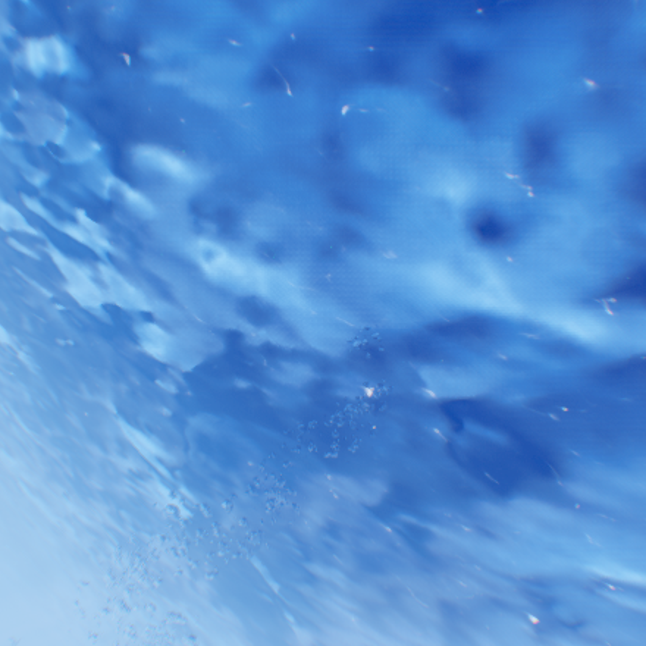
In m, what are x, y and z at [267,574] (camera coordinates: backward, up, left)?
(-17.60, -9.30, 2.09)

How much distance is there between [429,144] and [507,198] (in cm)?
136

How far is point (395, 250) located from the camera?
8.06 meters

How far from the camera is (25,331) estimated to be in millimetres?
18073

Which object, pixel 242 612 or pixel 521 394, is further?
pixel 242 612

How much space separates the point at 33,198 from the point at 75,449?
13.7m

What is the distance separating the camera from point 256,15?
23.5 ft

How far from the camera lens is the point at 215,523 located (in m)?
17.8

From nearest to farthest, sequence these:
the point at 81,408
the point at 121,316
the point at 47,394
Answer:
the point at 121,316 → the point at 81,408 → the point at 47,394

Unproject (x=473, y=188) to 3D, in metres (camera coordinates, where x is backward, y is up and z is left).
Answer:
(-6.92, 1.97, -2.17)

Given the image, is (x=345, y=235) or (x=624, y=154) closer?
(x=624, y=154)

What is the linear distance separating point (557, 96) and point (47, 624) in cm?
8770

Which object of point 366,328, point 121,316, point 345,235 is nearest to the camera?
point 345,235

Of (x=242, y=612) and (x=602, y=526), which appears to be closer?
(x=602, y=526)

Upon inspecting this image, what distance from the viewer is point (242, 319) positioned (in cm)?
1100

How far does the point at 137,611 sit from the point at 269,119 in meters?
35.5

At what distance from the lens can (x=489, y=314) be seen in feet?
25.7

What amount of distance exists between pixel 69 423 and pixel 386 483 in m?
16.0

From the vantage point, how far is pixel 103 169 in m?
10.8

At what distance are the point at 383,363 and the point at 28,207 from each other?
11.5 meters

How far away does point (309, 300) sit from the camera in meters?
9.64

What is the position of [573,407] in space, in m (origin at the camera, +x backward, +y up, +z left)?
(-7.93, -1.36, -4.05)

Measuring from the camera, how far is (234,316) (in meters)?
11.1
